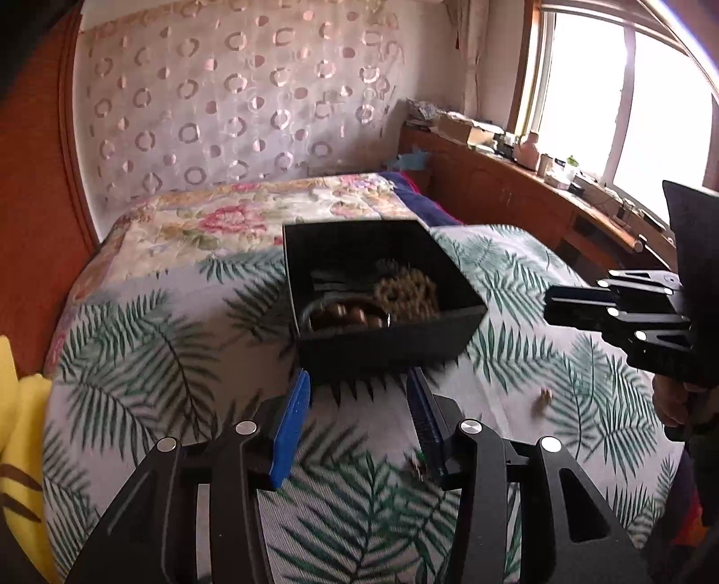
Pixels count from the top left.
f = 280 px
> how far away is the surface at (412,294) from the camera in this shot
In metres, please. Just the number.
0.22
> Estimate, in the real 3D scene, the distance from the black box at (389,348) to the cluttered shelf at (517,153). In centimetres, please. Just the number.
177
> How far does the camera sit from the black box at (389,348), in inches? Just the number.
7
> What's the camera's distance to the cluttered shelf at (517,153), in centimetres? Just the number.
131
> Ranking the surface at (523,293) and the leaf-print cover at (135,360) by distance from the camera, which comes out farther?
surface at (523,293)
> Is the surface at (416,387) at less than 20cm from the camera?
yes
